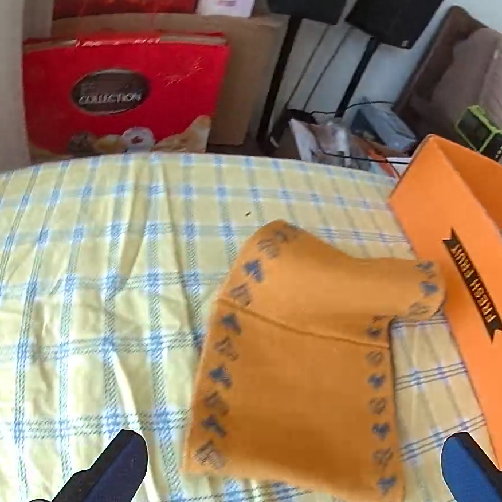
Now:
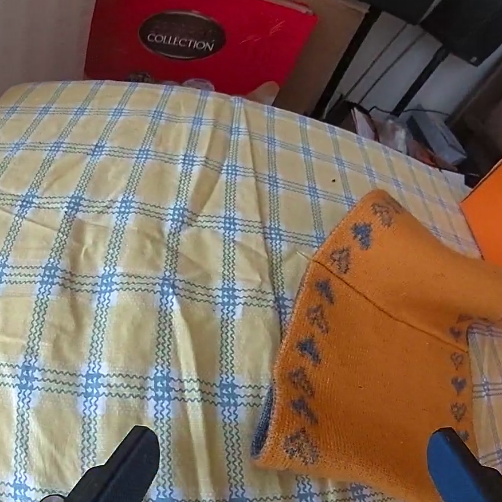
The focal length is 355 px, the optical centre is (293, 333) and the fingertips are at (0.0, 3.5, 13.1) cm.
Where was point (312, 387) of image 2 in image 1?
[226, 406]
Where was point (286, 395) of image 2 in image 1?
[198, 416]
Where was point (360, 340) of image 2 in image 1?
[268, 359]
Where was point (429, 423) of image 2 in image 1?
[345, 421]
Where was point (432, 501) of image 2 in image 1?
[354, 489]
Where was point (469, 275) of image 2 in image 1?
[367, 281]
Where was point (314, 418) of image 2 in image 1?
[223, 431]
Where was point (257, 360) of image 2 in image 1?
[182, 391]
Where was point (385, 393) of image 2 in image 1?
[296, 401]
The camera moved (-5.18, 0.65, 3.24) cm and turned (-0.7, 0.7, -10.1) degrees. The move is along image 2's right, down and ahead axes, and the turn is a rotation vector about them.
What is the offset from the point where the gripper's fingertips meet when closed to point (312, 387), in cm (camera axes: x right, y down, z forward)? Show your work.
Match in image 1: (226, 406)
Lens distortion: small
Corrected for the turn = (226, 406) rotated by (0.7, -0.7, 10.1) degrees = (210, 388)
Shift in x = 210 - 312 = -102 px
Pixels from centre = 210 - 293 = -83 px
Depth = (focal length · move right - pixels from centre · move ahead) / shift = (355 · (-5.18) - (-83) · 3.24) / (-102) = (-1838.9 - (-268.92)) / (-102) = -1569.98 / (-102) = 15.4 cm
Right of the camera = (x - centre x) · depth / focal length = (312 - 293) · 15.4 / 355 = 0.8 cm
Down from the camera = (y - centre y) · depth / focal length = (387 - 333) · 15.4 / 355 = 2.3 cm
From the fingertips = (right, down, depth) - fingertips = (0.8, 2.3, 15.4) - (0.0, 3.5, 13.1) = (0.8, -1.2, 2.3) cm
Between the fingers? no
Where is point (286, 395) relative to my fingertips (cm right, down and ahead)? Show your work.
Match in image 1: (198, 416)
Lens distortion: small
Corrected for the turn = (198, 416) rotated by (0.7, -0.7, 10.1) degrees = (181, 393)
Shift in x = 181 - 286 = -105 px
Pixels from centre = 181 - 293 = -112 px
Depth = (focal length · move right - pixels from centre · move ahead) / shift = (355 · (-5.18) - (-112) · 3.24) / (-105) = (-1838.9 - (-362.88)) / (-105) = -1476.02 / (-105) = 14.1 cm
Right of the camera = (x - centre x) · depth / focal length = (286 - 293) · 14.1 / 355 = -0.3 cm
Down from the camera = (y - centre y) · depth / focal length = (395 - 333) · 14.1 / 355 = 2.5 cm
From the fingertips = (right, down, depth) - fingertips = (-0.3, 2.5, 14.1) - (0.0, 3.5, 13.1) = (-0.3, -1.0, 1.0) cm
Between the fingers? maybe
